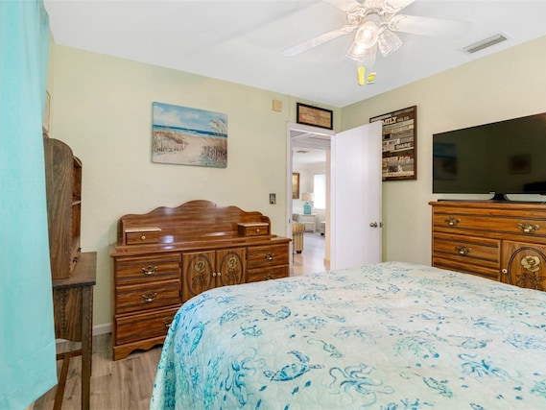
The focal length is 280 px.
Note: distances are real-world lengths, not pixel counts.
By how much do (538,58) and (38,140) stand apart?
10.9 feet

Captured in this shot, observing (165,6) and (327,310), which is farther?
(165,6)

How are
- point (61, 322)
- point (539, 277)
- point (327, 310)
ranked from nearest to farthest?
1. point (327, 310)
2. point (61, 322)
3. point (539, 277)

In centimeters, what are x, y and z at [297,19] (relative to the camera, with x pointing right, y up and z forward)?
(18, 133, 204)

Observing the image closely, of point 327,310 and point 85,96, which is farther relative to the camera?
point 85,96

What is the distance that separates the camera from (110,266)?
2507 mm

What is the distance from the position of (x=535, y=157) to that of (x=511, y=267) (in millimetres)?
827

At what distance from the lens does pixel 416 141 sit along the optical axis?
3.10m

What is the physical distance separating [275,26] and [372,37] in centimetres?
75

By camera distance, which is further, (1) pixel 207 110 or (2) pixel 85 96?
(1) pixel 207 110

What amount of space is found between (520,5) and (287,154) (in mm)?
2280

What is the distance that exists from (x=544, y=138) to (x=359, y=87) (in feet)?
5.98

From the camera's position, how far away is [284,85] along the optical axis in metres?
3.24

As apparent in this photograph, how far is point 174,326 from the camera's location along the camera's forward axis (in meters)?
1.23

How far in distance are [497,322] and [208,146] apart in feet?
8.72

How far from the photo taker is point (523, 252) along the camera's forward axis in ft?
6.42

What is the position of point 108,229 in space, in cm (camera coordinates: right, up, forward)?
(-148, -22, 253)

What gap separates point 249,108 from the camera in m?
3.24

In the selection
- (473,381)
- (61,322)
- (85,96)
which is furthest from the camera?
(85,96)

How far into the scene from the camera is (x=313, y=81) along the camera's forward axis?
3109 mm

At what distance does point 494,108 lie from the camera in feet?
8.25

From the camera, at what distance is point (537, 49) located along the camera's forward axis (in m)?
2.27

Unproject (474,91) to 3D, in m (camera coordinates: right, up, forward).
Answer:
(1.86, 1.05, 2.64)
